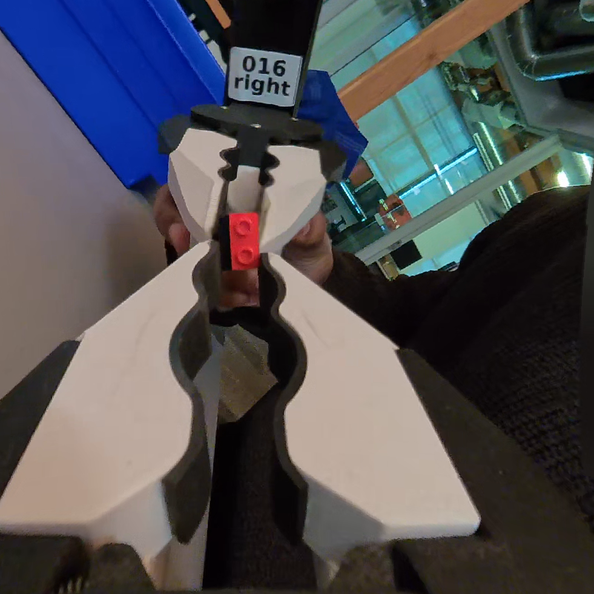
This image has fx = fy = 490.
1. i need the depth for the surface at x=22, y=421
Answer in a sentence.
The surface at x=22, y=421 is at a depth of 7.4cm.
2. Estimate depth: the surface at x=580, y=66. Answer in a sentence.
The surface at x=580, y=66 lies at roughly 332.3cm from the camera.
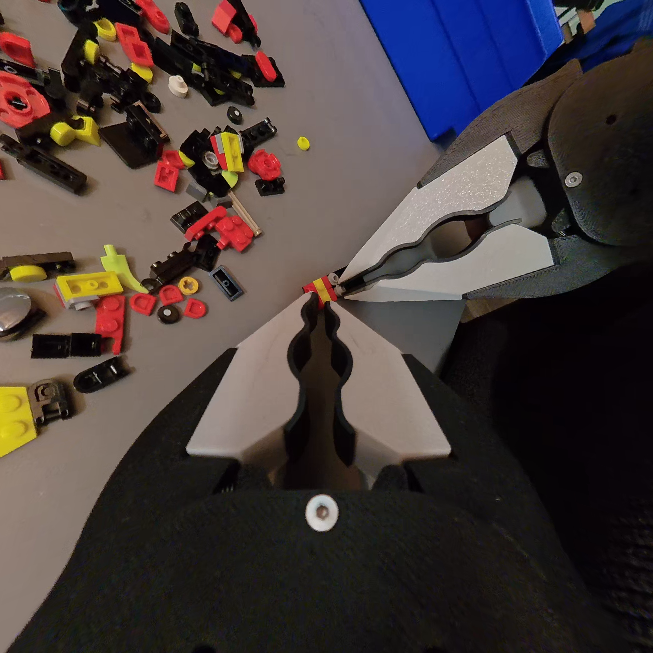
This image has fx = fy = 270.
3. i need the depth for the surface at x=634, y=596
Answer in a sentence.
The surface at x=634, y=596 is at a depth of 10.3cm.
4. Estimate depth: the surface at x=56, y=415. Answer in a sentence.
The surface at x=56, y=415 lies at roughly 8.7cm from the camera.
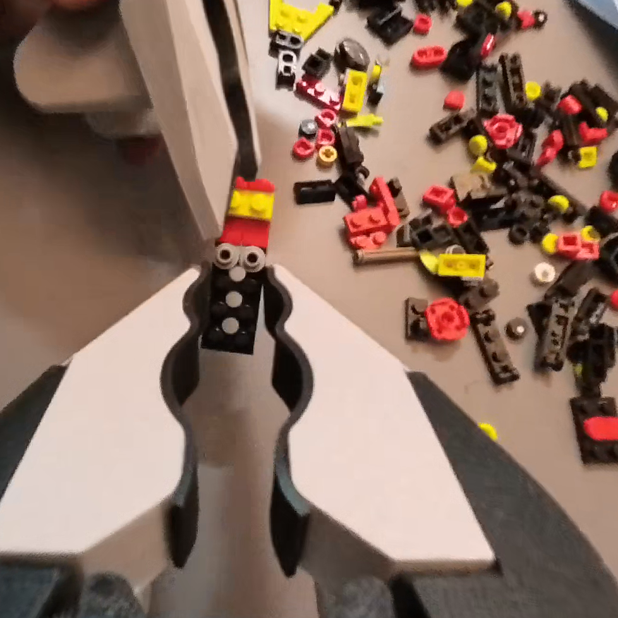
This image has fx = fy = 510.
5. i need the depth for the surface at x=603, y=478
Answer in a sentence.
The surface at x=603, y=478 is at a depth of 20.4cm.
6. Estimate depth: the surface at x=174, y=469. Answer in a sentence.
The surface at x=174, y=469 lies at roughly 7.2cm from the camera.
